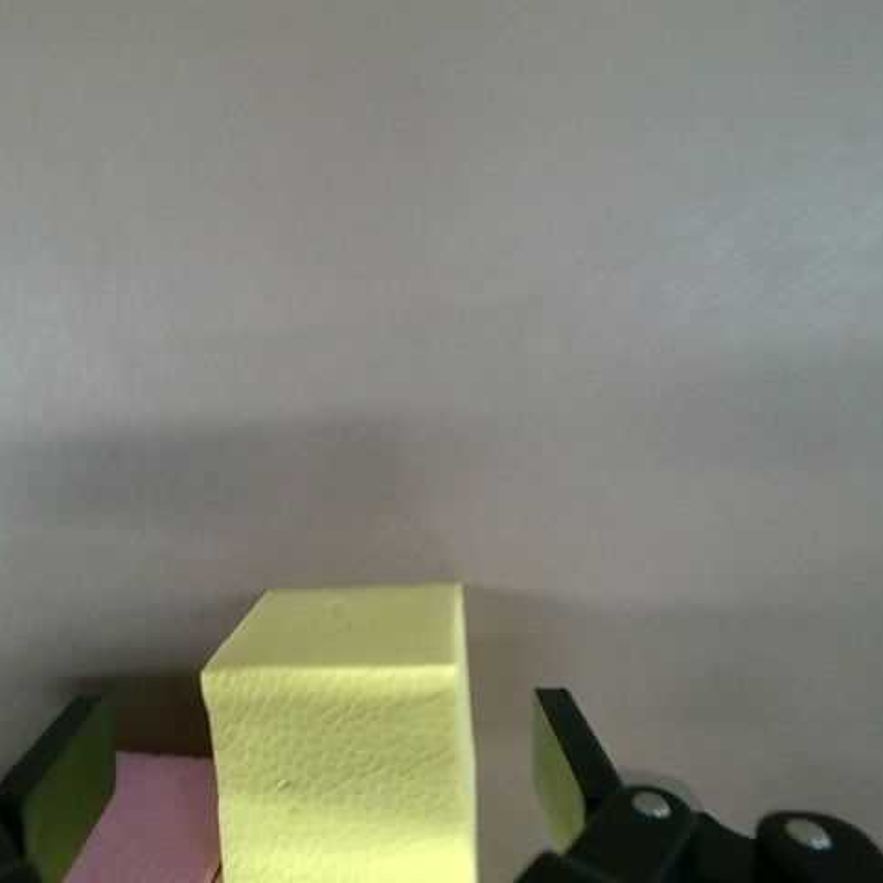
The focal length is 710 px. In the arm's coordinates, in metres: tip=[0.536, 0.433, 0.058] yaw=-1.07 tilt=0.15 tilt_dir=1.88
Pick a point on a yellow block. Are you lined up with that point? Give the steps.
Yellow block: pixel (335, 690)
Where the gripper would land: (323, 703)
Offset right in the image ≈ 0.005 m
Offset up in the image ≈ 0.007 m
Image right, in the arm's axes = (cos(yaw), sin(yaw)) = (cos(-1.07), sin(-1.07)) = (0.480, -0.877)
Image up, in the arm's axes = (-sin(yaw), cos(yaw)) = (0.877, 0.480)
Move = offset right × image right + offset up × image up = 0.005 × (0.480, -0.877) + 0.007 × (0.877, 0.480) = (0.009, -0.001) m
Target = tip + move = (0.536, 0.433) + (0.009, -0.001) = (0.545, 0.432) m
Length of the move = √(0.009² + (-0.001)²) = 0.009 m
Lined up (within 0.02 m)? 0.009 < 0.02, so yes
